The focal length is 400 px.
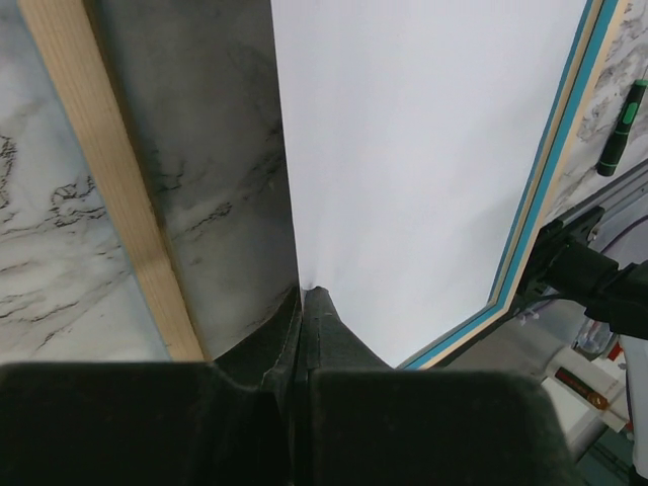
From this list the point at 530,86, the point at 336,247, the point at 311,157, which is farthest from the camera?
the point at 530,86

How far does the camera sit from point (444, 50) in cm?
20.5

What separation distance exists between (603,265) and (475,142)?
28.9 centimetres

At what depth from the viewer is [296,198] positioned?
188 mm

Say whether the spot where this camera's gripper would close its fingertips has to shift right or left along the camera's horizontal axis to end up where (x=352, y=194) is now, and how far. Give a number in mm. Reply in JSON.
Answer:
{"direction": "right", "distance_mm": 20}

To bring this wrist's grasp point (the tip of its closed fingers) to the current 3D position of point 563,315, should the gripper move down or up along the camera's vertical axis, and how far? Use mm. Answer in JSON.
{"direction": "down", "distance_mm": 100}

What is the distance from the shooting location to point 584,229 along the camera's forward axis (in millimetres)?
503

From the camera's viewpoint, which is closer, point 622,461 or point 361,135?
point 361,135

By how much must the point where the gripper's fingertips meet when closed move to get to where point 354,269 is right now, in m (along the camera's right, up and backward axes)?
(0.024, 0.005, -0.100)

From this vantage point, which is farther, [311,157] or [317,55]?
[311,157]

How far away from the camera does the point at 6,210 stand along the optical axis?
13.3cm

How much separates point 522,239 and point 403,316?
152 mm

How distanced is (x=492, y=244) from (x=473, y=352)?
7.73 inches

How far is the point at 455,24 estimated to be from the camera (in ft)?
0.66

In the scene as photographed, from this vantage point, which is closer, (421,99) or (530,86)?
(421,99)

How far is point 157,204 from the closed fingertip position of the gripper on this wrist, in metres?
0.07

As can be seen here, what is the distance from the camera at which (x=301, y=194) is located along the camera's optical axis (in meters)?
0.19

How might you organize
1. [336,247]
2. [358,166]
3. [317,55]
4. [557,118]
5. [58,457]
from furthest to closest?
[557,118], [336,247], [358,166], [317,55], [58,457]

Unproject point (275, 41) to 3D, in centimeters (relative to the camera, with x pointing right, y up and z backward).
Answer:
(-1.9, 7.7, -14.7)

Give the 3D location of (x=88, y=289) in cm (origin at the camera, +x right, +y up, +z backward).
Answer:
(-9.9, -1.7, -16.4)

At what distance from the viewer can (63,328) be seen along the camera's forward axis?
6.55 inches

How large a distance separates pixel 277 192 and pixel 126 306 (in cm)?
8.7

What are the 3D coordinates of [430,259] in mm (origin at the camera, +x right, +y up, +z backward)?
(81, -9, -308)

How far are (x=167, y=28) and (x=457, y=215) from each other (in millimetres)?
230

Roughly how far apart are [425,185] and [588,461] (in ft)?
8.59

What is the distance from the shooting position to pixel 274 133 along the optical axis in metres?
0.18

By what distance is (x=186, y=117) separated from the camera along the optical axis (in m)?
0.15
